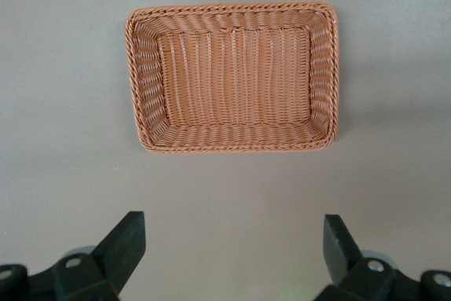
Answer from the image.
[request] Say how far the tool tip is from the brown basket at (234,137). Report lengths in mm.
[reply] 386 millimetres
